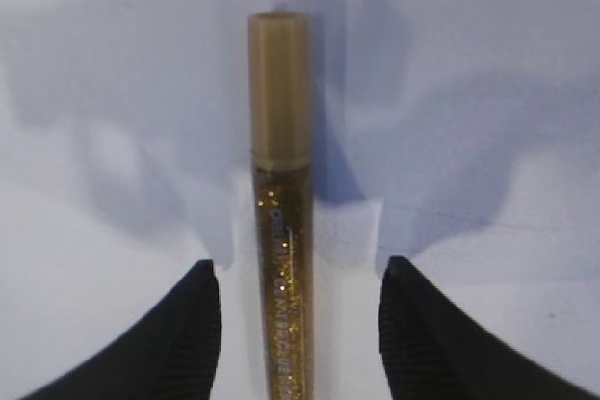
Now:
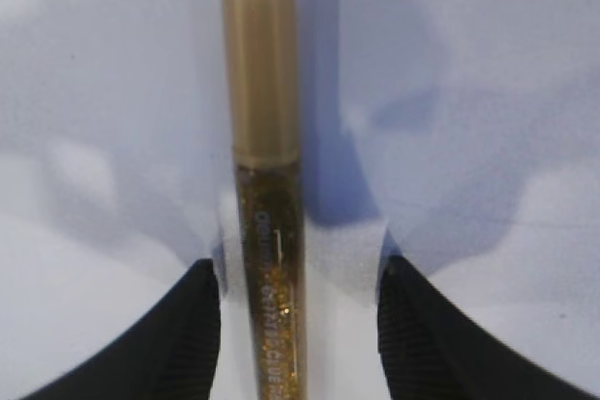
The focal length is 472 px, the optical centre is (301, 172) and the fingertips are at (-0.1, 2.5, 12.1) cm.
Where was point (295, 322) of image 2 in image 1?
[303, 315]
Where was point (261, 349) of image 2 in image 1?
[272, 339]
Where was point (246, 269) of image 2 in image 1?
[260, 262]
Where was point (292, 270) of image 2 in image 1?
[301, 266]
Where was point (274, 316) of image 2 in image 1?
[285, 308]
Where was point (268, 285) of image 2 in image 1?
[279, 278]
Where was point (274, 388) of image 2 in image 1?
[283, 379]
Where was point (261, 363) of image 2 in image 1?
[271, 353]
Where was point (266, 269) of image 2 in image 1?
[278, 263]
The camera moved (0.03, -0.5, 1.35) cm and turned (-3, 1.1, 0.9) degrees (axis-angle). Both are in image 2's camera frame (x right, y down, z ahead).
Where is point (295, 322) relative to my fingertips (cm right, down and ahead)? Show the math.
Match in image 1: (303, 315)
Lens distortion: small
Corrected for the turn = (303, 315) rotated by (3, -1.1, -0.9) degrees = (296, 288)
Disparity in y = 288 − 322 = -34 px
Pixels from centre = 288 − 172 = 116 px
Depth = (focal length × move down − pixels from centre × move ahead) / disparity = (472 × (-0.5) − 116 × 1.35) / (-34) = (-236 − 156.6) / (-34) = -392.6 / (-34) = 11.5 cm
Right of the camera = (x − centre x) × depth / focal length = (295 − 301) × 11.5 / 472 = -0.1 cm
Down from the camera = (y − centre y) × depth / focal length = (322 − 172) × 11.5 / 472 = 3.7 cm
Offset = (right, down, depth) − fingertips = (-0.1, 3.7, 11.5) − (-0.1, 2.5, 12.1) = (0.0, 1.2, -0.6) cm
Is that point where the fingertips would close? yes
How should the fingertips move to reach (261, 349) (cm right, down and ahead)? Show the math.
Match in image 1: (272, 339)
Lens distortion: small
Corrected for the turn = (272, 339) rotated by (3, -1.1, -0.9) degrees = (266, 312)
Disparity in y = 312 − 349 = -37 px
Pixels from centre = 312 − 172 = 140 px
Depth = (focal length × move down − pixels from centre × move ahead) / disparity = (472 × (-0.5) − 140 × 1.35) / (-37) = (-236 − 189) / (-37) = -425 / (-37) = 11.5 cm
Right of the camera = (x − centre x) × depth / focal length = (261 − 301) × 11.5 / 472 = -1.0 cm
Down from the camera = (y − centre y) × depth / focal length = (349 − 172) × 11.5 / 472 = 4.3 cm
Offset = (right, down, depth) − fingertips = (-1.0, 4.3, 11.5) − (-0.1, 2.5, 12.1) = (-0.9, 1.8, -0.6) cm
Is that point where the fingertips would close? maybe
